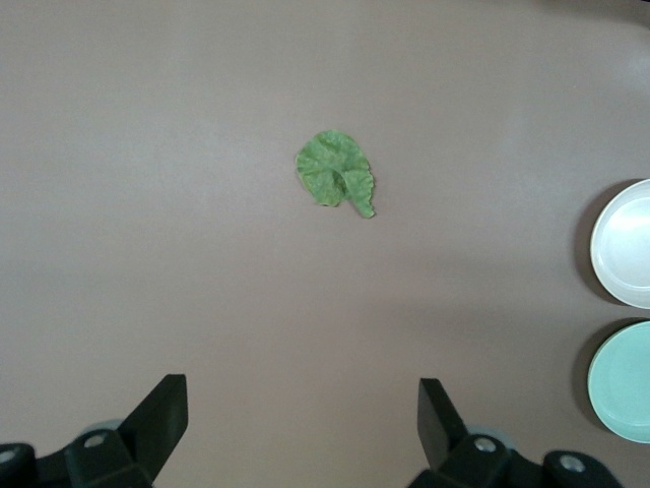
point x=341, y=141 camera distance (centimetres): 60.3
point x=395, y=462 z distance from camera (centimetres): 65.1
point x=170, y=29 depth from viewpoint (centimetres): 59.5
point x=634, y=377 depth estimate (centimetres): 61.9
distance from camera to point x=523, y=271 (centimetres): 61.8
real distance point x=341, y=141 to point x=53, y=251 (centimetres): 49.6
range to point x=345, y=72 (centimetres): 59.6
